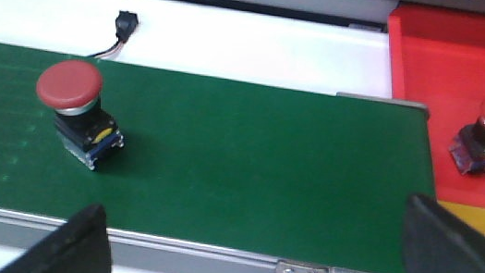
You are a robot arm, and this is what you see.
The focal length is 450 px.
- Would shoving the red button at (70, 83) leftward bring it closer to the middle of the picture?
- no
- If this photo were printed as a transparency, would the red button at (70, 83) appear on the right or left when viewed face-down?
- right
